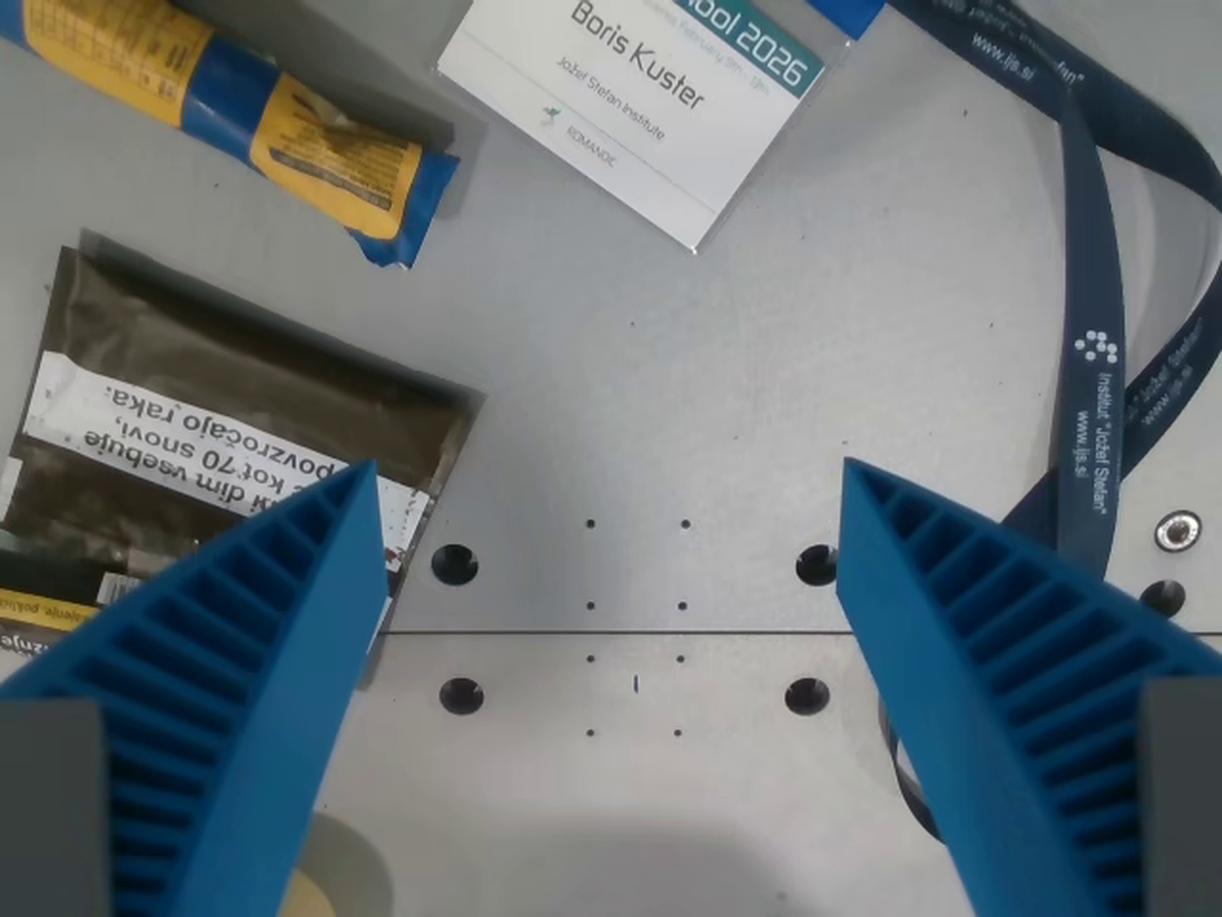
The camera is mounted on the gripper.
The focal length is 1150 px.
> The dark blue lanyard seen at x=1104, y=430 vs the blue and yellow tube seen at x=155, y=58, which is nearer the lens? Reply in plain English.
the blue and yellow tube
